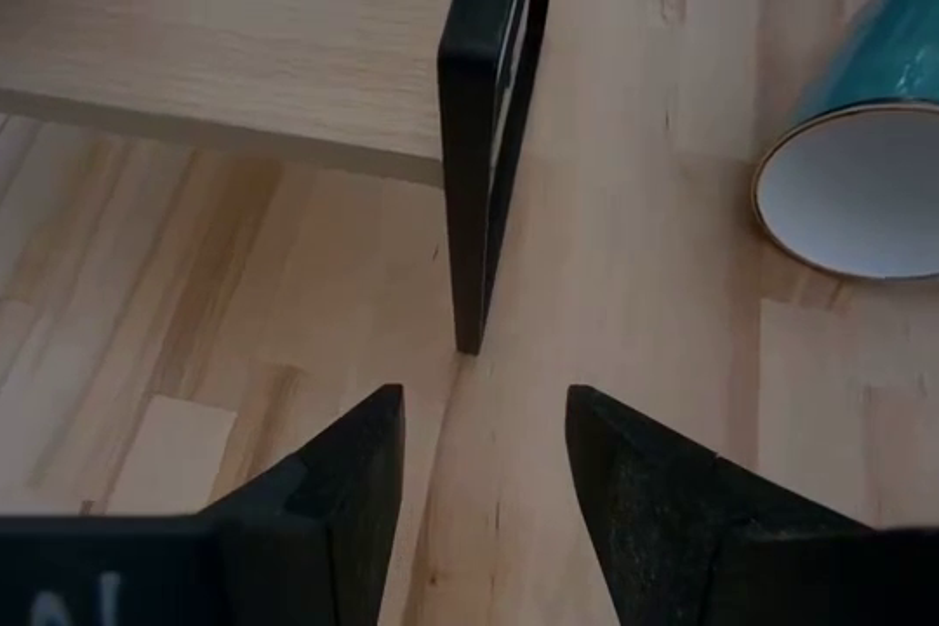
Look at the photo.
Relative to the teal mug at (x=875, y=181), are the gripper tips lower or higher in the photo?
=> lower
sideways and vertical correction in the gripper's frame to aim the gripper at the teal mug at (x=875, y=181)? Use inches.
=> 6.7 to the right and 1.2 up
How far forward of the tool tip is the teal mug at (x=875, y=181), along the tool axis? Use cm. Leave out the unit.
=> 14.4
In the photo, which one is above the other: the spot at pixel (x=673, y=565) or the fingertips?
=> the fingertips
